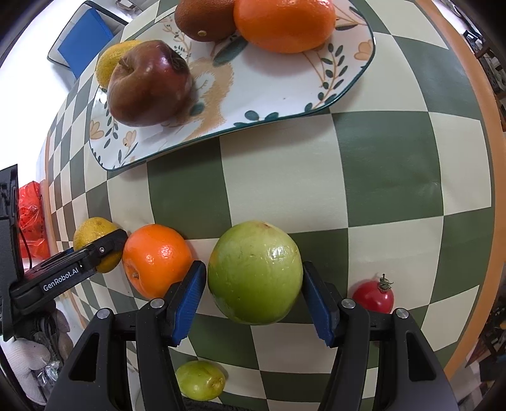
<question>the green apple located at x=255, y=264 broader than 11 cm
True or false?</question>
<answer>false</answer>
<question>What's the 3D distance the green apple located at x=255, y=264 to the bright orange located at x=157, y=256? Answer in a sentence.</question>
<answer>The green apple located at x=255, y=264 and the bright orange located at x=157, y=256 are 6.9 cm apart.</answer>
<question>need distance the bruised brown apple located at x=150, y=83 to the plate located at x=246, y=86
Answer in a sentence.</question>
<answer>The segment joining the bruised brown apple located at x=150, y=83 and the plate located at x=246, y=86 has a length of 6.2 cm.</answer>
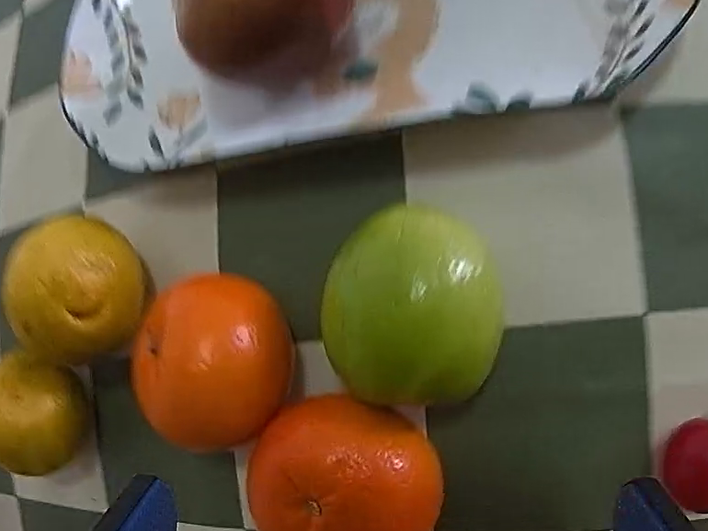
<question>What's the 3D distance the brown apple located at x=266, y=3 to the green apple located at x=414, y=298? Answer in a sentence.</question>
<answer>The brown apple located at x=266, y=3 and the green apple located at x=414, y=298 are 10.1 cm apart.</answer>
